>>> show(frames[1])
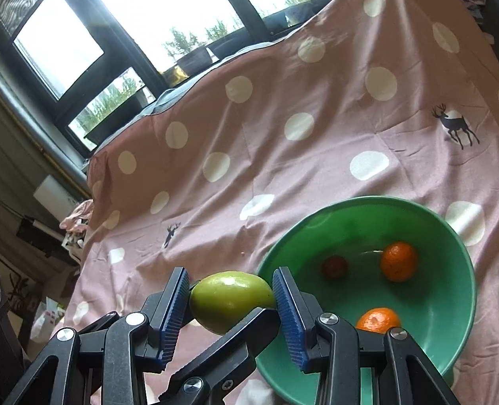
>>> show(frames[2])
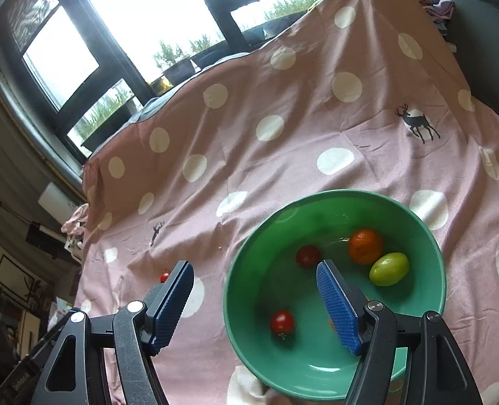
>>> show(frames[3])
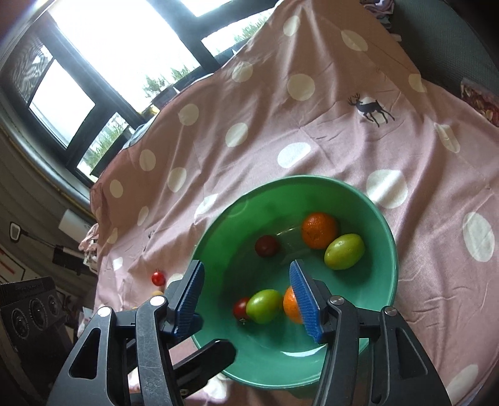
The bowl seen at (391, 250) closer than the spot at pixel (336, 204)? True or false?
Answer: true
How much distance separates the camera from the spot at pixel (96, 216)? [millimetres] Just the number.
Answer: 606
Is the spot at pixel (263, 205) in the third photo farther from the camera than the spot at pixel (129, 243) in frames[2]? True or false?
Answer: false
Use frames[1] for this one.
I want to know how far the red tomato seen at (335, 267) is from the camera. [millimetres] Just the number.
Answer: 255
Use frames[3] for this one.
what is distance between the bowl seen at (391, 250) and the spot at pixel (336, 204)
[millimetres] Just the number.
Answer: 86
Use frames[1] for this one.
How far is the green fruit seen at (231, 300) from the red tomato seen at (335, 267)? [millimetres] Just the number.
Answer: 187
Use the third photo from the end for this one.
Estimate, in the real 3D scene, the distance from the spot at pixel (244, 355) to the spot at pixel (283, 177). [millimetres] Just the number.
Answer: 377
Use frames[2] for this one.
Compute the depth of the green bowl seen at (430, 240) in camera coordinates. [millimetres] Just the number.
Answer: 136
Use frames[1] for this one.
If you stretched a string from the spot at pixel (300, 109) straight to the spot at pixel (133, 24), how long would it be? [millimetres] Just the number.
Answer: 1094
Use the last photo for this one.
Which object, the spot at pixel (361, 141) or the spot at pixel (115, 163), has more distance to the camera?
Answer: spot at pixel (115, 163)
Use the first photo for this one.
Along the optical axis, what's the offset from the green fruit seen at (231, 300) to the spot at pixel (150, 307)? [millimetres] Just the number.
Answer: -21
